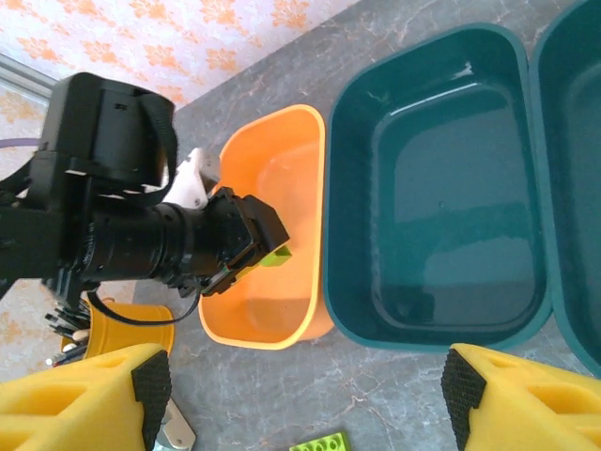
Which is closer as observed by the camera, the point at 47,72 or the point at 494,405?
the point at 494,405

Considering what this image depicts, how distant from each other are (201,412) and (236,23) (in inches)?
20.20

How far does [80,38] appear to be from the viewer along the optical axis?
1.778ft

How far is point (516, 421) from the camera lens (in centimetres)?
6.3

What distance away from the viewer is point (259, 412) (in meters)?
0.396

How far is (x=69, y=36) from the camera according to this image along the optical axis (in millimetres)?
539

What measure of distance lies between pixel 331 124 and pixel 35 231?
9.60 inches

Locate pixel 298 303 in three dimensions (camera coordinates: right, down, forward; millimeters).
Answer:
(-7, 86, 394)

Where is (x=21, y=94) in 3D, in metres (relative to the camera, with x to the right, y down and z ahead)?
(-0.476, -0.215, 0.611)

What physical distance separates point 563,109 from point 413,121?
124 millimetres

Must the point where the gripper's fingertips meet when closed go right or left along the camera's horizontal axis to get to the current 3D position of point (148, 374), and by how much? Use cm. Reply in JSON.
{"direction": "left", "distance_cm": 3.5}

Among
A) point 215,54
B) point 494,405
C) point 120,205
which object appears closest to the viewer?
point 494,405

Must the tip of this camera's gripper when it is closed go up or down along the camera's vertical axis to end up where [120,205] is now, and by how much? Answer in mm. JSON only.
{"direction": "up", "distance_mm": 46}

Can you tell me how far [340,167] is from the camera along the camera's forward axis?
13.34 inches

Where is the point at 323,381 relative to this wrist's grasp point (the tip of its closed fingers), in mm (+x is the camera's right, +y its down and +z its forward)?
(18, 119, 262)

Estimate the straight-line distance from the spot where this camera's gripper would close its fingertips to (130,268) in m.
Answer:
0.182

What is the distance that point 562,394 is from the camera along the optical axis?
0.070 meters

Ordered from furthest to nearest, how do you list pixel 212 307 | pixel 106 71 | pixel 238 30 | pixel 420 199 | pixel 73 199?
pixel 106 71 > pixel 238 30 > pixel 212 307 > pixel 420 199 > pixel 73 199

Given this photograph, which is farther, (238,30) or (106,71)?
(106,71)

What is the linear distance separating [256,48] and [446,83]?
12.68 inches

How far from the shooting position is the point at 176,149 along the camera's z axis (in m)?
0.243

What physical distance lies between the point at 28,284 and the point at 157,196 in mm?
485

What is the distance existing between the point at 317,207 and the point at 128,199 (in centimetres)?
15.5

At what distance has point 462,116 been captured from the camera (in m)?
0.328

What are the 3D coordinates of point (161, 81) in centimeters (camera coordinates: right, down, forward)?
(-24.4, -24.2, 62.6)

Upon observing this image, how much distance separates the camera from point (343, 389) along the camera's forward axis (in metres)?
0.341

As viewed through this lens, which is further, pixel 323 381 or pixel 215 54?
pixel 215 54
